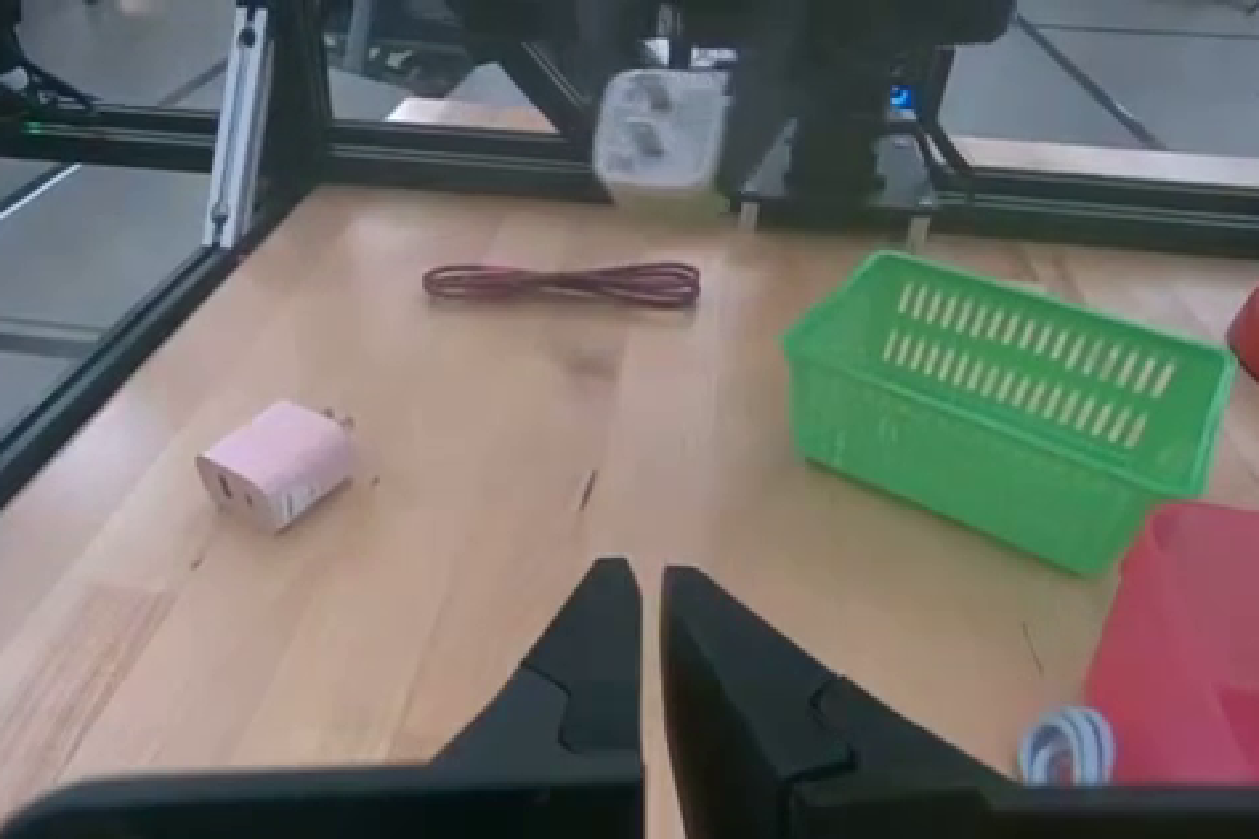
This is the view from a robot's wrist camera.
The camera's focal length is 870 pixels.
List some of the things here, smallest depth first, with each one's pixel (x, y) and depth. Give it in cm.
1. coiled white cable: [1066, 747], 24.9 cm
2. pink power adapter: [269, 471], 31.8 cm
3. green plastic basket: [1029, 420], 39.0 cm
4. dark red cable bundle: [649, 285], 47.4 cm

